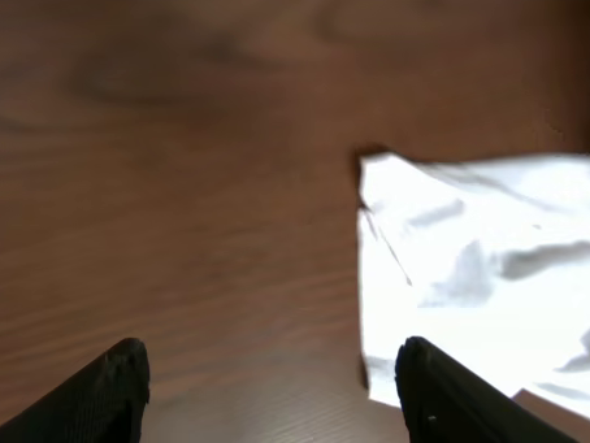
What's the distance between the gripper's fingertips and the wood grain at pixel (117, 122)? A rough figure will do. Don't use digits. Twenty-eight centimetres
